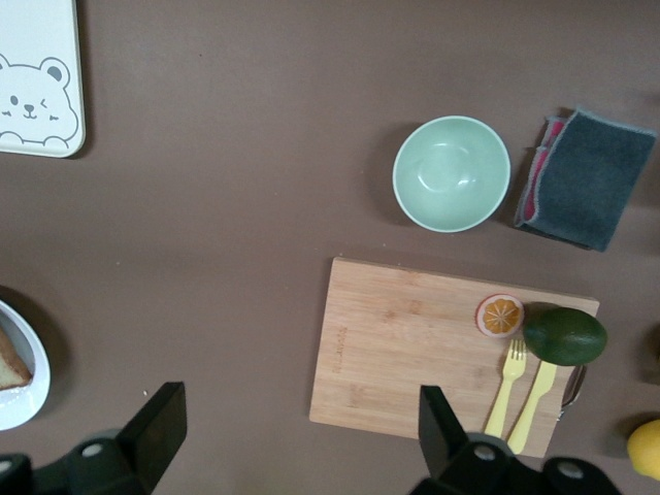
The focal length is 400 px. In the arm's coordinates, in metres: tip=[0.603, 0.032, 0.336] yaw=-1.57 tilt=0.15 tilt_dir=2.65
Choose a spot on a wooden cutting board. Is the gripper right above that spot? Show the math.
Wooden cutting board: at (399, 332)
Spot straight below the gripper: (339, 231)
Offset right in the picture ~ 0.075 m
Offset up in the picture ~ -0.130 m
Picture right, in the arm's axes = (cos(yaw), sin(yaw)) = (cos(-1.57), sin(-1.57)) = (0.001, -1.000)
Picture up, in the arm's axes = (-sin(yaw), cos(yaw)) = (1.000, 0.001)
Move = offset right * picture right + offset up * picture up = 0.075 * (0.001, -1.000) + (-0.130) * (1.000, 0.001) = (-0.130, -0.075) m
Goal = tip + move = (0.603, 0.032) + (-0.130, -0.075) = (0.473, -0.043) m
Distance to move = sqrt((-0.130)**2 + (-0.075)**2) = 0.150 m
Lined up (within 0.02 m)? 0.150 >= 0.02, so no
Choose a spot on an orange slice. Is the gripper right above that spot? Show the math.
Orange slice: at (500, 311)
Spot straight below the gripper: (339, 231)
Offset right in the picture ~ 0.197 m
Offset up in the picture ~ -0.098 m
Picture right, in the arm's axes = (cos(yaw), sin(yaw)) = (cos(-1.57), sin(-1.57)) = (0.001, -1.000)
Picture up, in the arm's axes = (-sin(yaw), cos(yaw)) = (1.000, 0.001)
Move = offset right * picture right + offset up * picture up = 0.197 * (0.001, -1.000) + (-0.098) * (1.000, 0.001) = (-0.098, -0.197) m
Goal = tip + move = (0.603, 0.032) + (-0.098, -0.197) = (0.505, -0.165) m
Distance to move = sqrt((-0.098)**2 + (-0.197)**2) = 0.220 m
Lined up (within 0.02 m)? 0.220 >= 0.02, so no
